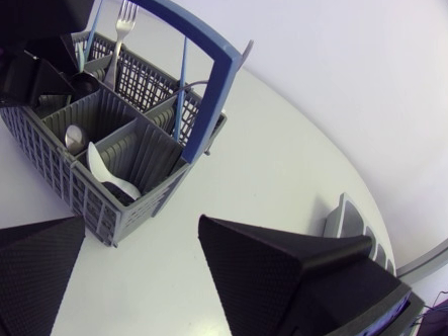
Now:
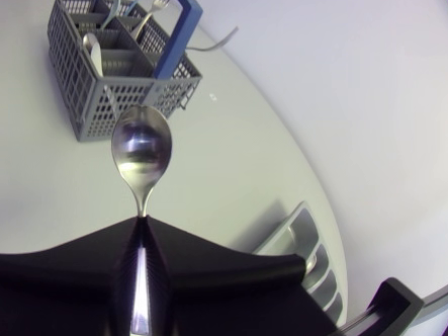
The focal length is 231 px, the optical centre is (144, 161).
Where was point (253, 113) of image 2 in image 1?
[262, 108]
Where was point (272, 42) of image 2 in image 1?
[253, 18]
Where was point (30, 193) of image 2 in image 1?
[93, 332]
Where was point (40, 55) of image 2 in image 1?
[13, 141]
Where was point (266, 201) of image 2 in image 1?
[309, 206]
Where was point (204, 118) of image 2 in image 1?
[225, 143]
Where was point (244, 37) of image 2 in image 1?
[220, 22]
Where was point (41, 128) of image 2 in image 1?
hidden
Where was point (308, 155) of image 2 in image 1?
[322, 126]
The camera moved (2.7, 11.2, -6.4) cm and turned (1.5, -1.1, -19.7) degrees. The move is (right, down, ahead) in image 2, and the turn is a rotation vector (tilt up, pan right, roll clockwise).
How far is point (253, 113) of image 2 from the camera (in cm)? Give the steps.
In image 1: (262, 108)
Lens distortion: too large to triangulate
Estimated depth: about 53.9 cm
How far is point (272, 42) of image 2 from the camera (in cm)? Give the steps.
In image 1: (253, 18)
Lens distortion: too large to triangulate
Estimated depth: about 55.5 cm
